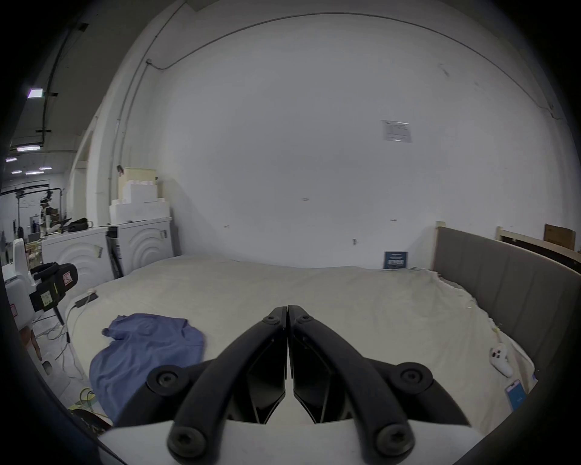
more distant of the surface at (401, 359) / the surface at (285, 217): surface at (285, 217)
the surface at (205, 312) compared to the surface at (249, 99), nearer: surface at (205, 312)
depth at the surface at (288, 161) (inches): 45.1
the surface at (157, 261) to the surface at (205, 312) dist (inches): 34.5
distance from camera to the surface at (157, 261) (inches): 42.6
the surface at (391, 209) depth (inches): 40.3
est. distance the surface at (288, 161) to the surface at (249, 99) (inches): 27.6
